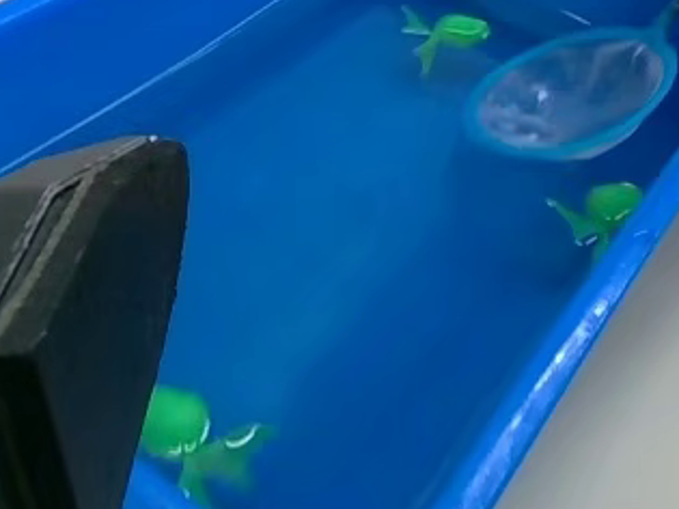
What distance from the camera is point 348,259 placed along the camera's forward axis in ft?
0.933

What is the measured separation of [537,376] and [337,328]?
8.9 cm

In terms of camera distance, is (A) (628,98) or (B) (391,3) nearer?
(A) (628,98)

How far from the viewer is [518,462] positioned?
175 millimetres

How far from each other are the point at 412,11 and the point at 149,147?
312 mm

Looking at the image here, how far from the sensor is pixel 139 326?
0.264ft

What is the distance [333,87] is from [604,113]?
0.357 feet

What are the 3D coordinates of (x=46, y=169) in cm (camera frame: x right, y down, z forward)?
(-2.6, -0.8, 7.8)

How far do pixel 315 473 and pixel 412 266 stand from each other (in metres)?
0.083

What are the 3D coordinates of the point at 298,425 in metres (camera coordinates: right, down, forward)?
(-0.011, 0.047, 0.239)

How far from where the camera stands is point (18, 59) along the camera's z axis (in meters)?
0.254

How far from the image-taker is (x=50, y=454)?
64mm

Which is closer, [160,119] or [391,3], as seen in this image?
[160,119]

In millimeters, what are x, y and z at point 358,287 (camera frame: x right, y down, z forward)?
(6, 10, 276)

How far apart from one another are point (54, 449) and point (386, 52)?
1.040ft

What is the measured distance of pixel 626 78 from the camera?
316mm

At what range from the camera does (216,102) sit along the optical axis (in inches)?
12.66

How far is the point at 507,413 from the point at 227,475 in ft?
0.272

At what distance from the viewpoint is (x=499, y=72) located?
339 mm

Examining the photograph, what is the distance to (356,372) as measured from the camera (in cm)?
25.4
